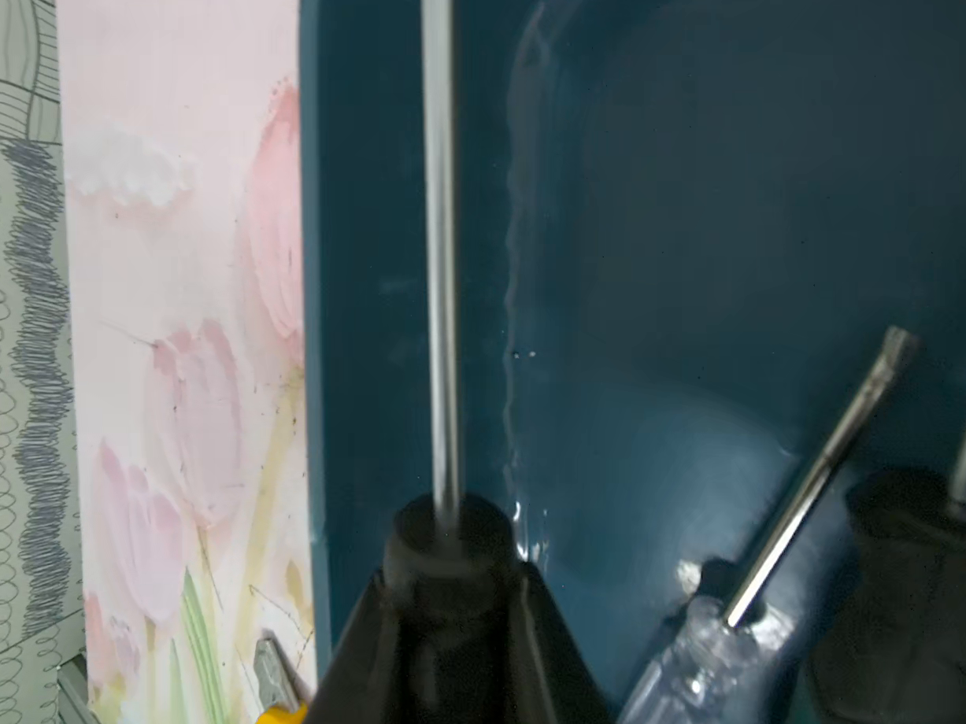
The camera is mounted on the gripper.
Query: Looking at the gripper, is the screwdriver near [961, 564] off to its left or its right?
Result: Right
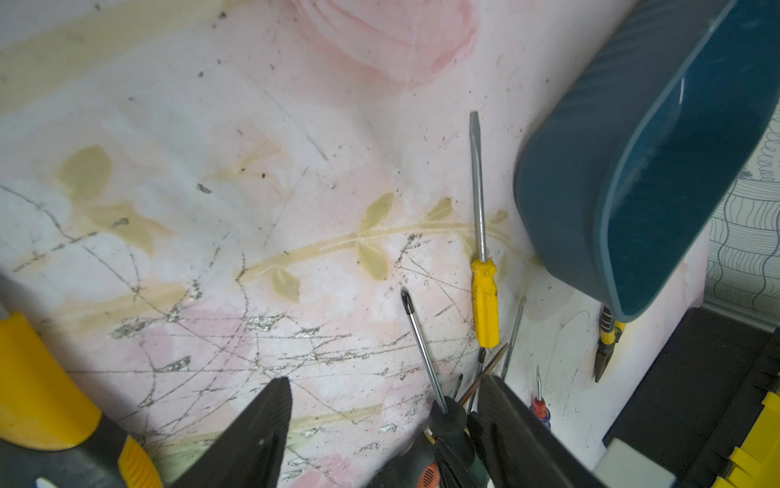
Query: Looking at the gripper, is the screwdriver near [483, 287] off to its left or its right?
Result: Right
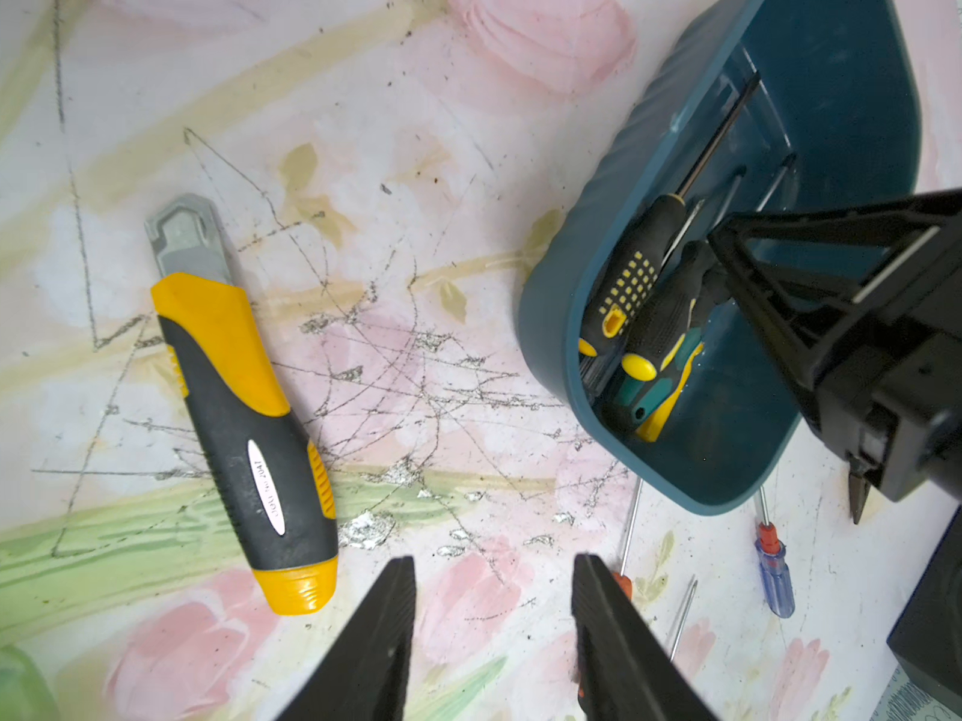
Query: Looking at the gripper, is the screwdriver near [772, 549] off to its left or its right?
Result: Right
